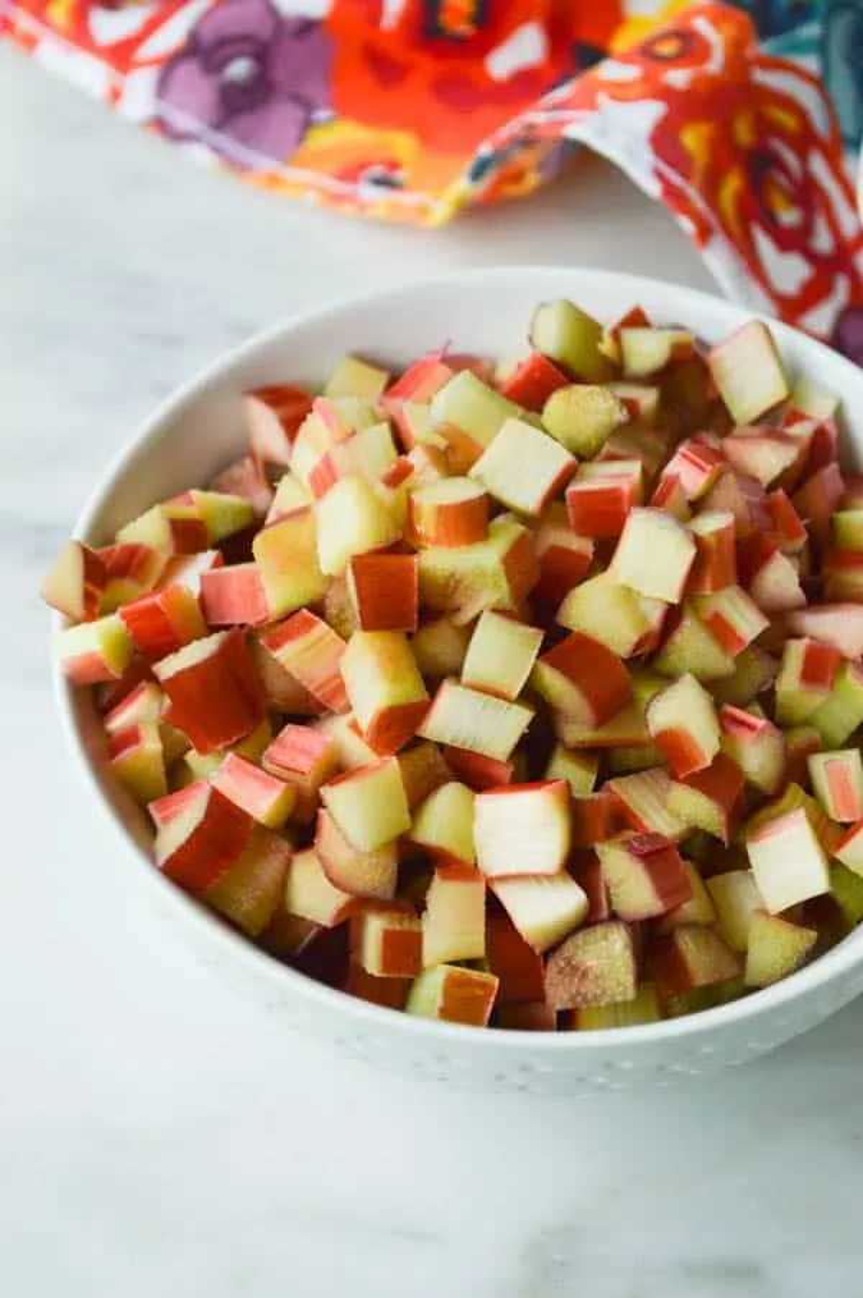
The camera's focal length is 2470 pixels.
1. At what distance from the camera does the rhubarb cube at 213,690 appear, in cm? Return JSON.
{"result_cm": 50.2}
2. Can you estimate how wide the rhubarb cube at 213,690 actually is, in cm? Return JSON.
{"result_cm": 1.9}
